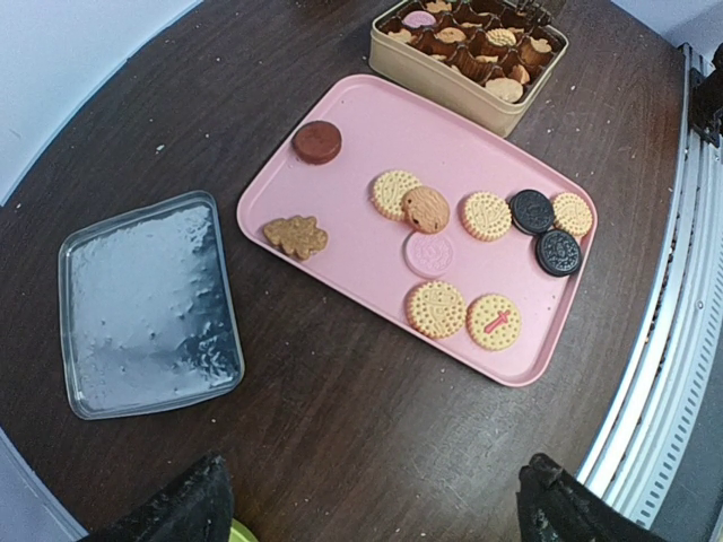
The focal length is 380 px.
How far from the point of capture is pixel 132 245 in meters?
0.315

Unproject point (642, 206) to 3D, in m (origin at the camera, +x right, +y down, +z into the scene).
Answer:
(0.320, -0.091, 0.366)

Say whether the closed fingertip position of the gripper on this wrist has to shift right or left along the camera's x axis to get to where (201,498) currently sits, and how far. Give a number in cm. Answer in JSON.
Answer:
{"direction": "left", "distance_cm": 4.2}

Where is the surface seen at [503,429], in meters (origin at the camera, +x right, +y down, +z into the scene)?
(0.112, 0.125, 0.295)

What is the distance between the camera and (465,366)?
0.308 m

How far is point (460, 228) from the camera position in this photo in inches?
13.23

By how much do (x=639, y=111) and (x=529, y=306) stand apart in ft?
1.209

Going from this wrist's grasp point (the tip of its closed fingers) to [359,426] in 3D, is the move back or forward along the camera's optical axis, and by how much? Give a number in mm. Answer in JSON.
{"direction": "forward", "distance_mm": 197}

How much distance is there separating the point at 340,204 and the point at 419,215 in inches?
2.81

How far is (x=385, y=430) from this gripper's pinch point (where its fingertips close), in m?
0.208

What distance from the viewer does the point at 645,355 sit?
31.9cm

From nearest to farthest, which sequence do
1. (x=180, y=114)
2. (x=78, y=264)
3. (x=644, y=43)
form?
(x=78, y=264), (x=180, y=114), (x=644, y=43)

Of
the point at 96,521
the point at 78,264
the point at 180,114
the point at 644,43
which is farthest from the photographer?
the point at 644,43

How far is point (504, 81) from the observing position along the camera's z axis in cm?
33.4

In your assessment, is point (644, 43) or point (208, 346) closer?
point (208, 346)

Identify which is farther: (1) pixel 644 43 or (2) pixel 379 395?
(1) pixel 644 43

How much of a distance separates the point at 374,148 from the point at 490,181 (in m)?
0.118

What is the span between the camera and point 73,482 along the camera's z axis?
9.95 inches

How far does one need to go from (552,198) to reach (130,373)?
1.433 ft

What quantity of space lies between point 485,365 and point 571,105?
34.2 centimetres

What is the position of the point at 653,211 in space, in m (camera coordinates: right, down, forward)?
(0.338, -0.085, 0.365)

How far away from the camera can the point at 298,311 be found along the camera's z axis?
31.2 centimetres

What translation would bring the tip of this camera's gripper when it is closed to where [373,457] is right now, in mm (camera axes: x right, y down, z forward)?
(0, 88, 191)

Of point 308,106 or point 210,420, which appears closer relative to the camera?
point 210,420

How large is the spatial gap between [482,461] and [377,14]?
0.529 metres

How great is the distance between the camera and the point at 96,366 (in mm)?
282

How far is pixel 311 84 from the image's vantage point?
14.85 inches
